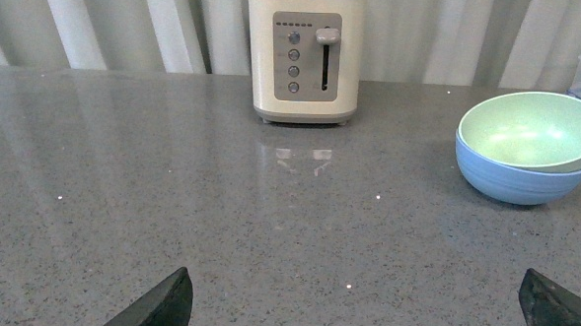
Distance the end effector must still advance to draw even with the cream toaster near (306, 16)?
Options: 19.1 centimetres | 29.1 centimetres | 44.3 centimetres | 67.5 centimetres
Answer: 44.3 centimetres
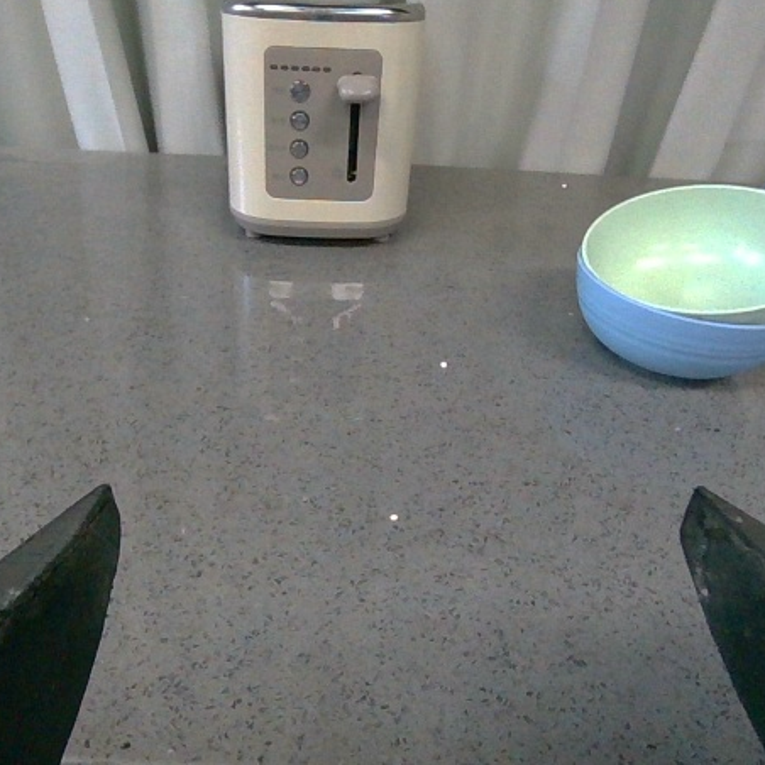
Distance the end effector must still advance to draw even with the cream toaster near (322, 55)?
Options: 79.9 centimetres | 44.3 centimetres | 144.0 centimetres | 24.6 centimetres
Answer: 44.3 centimetres
